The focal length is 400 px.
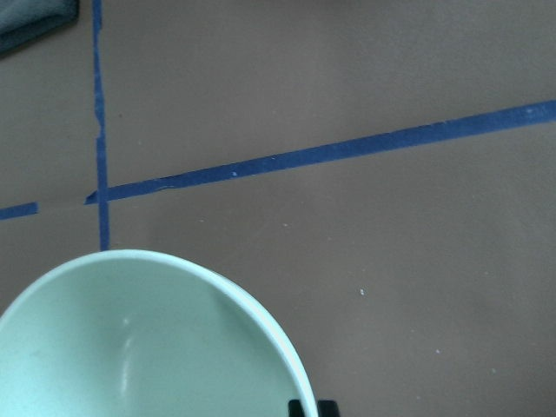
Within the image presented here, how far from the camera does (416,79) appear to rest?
8.55 inches

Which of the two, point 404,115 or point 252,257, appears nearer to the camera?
point 404,115

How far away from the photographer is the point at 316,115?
23.8 centimetres

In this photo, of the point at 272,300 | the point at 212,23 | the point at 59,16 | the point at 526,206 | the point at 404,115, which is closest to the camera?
the point at 526,206

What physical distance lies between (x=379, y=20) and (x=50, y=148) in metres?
0.27

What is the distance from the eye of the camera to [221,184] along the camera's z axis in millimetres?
261

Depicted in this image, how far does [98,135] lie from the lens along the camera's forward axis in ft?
1.01

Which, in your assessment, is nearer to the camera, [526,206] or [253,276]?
[526,206]

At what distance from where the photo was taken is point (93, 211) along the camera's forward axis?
304mm

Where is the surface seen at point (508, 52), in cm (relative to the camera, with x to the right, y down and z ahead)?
(11.5, -7.8, 20.0)

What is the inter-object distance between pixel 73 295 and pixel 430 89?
20.5cm

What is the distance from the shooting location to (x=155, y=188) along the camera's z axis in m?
0.28

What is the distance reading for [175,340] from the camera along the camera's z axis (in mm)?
197

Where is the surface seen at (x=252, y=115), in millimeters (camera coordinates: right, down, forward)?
(-17, -59, 256)

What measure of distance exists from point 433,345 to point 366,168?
0.324 feet

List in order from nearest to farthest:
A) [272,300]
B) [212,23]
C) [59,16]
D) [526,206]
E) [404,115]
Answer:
[526,206]
[404,115]
[272,300]
[212,23]
[59,16]

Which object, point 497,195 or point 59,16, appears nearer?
point 497,195

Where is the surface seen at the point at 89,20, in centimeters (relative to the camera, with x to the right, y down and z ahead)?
(-15.2, -15.0, 32.1)

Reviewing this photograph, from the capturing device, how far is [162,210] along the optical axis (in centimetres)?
27.8

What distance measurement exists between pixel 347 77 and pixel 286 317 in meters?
0.14

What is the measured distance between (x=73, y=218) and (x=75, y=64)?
0.12 meters

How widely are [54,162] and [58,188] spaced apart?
0.077 feet

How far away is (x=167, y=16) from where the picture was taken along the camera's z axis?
290 mm
